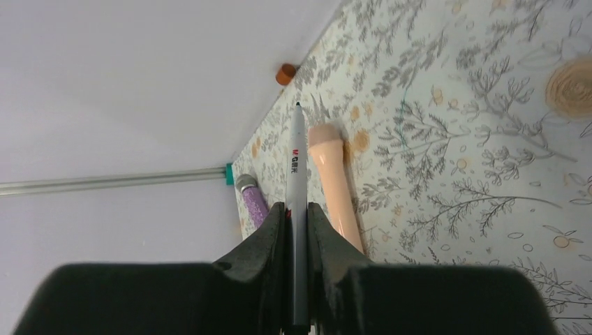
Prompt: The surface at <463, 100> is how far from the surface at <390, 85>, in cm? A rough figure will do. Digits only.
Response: 9

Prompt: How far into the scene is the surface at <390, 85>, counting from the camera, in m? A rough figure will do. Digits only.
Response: 0.34

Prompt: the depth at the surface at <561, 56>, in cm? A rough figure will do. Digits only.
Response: 20

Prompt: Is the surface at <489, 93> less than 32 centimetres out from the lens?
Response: yes

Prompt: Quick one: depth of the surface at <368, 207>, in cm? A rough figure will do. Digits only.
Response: 38

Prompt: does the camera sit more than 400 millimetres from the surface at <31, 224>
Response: yes

